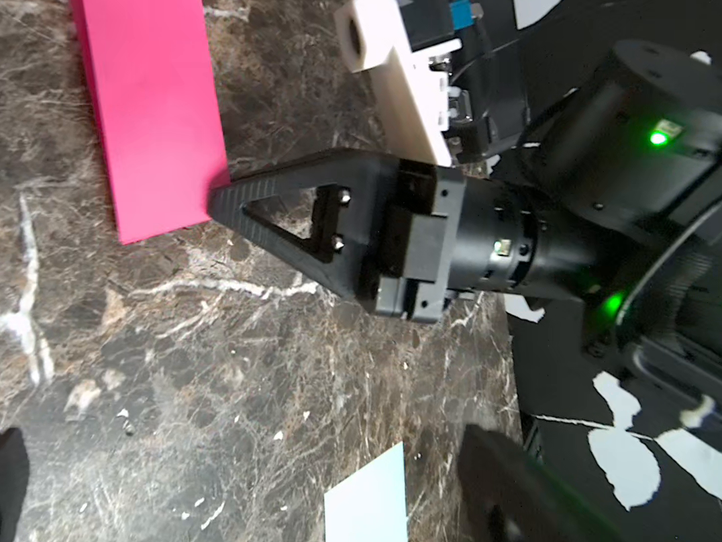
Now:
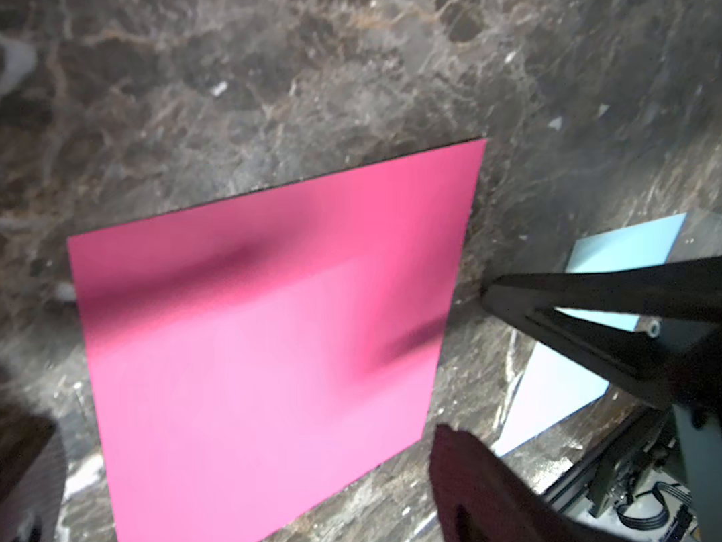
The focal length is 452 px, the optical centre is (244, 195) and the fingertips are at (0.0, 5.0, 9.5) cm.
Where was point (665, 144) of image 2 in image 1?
[361, 411]
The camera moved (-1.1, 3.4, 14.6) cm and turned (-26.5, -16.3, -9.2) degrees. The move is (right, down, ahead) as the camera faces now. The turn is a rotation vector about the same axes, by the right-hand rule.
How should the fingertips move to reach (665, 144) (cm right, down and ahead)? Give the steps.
In image 1: (361, 411)
Lens distortion: small
Without the rotation = (361, 411) rotated by (26.5, 16.3, 9.2) degrees = (470, 223)
Disparity in x = 470 - 665 = -195 px
Pixels from centre = 470 - 244 = 226 px
Depth = (focal length * move right - pixels from centre * move ahead) / disparity = (452 * (-1.1) - 226 * 14.6) / (-195) = (-497.2 - 3299.6) / (-195) = -3796.8 / (-195) = 19.5 cm
Right of the camera ≈ 18.3 cm
Down from the camera ≈ -2.0 cm
From the fingertips = (right, down, depth) - fingertips = (18.3, -2.0, 19.5) - (0.0, 5.0, 9.5) = (18.3, -7.0, 10.0) cm
Would closing now pinch that exact spot? no
